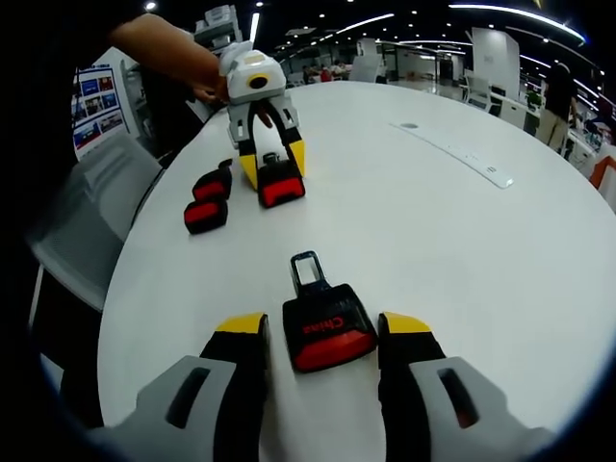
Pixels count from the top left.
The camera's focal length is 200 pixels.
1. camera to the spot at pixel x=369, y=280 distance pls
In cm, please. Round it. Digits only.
15
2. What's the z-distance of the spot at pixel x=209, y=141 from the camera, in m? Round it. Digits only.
0.57
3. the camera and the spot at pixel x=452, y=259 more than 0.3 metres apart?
nope
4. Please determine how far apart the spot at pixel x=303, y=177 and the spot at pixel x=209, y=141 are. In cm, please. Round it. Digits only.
49
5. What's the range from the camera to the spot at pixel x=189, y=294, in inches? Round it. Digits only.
6
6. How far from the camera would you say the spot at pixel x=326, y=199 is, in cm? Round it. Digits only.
23
